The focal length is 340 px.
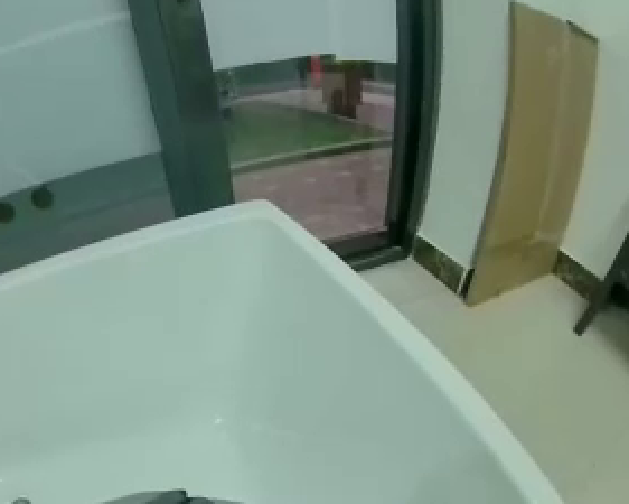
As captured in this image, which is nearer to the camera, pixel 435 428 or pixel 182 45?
pixel 435 428

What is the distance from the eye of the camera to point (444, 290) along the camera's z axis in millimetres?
1375

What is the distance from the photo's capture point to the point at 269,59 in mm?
968

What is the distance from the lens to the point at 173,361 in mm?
604

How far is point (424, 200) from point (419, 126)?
0.935 feet

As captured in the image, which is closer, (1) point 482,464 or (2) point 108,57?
(1) point 482,464

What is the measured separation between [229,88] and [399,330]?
857mm

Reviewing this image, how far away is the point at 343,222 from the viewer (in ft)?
4.563

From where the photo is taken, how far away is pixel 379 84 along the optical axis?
3.886 ft

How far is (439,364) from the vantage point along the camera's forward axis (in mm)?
337

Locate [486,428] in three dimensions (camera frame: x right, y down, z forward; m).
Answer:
(0.161, 0.144, 0.278)

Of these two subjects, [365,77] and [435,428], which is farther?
[365,77]

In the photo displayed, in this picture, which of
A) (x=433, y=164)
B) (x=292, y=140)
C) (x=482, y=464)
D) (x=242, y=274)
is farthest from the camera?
(x=433, y=164)

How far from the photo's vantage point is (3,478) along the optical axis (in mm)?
445

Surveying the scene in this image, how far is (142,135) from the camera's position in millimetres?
897

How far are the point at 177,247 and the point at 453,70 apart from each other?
1086 mm

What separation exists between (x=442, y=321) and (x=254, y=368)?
0.818 metres

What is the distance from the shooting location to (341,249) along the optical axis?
1.398 m

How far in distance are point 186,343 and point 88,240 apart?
61.2 cm

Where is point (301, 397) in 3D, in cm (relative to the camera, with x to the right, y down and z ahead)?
(-1.3, 23.2, 52.1)

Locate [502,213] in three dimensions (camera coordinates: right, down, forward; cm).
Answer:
(63.6, -14.3, 118.4)

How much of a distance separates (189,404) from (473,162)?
1.144 m

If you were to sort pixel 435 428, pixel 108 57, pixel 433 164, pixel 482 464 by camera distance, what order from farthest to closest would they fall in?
pixel 433 164 > pixel 108 57 > pixel 435 428 > pixel 482 464
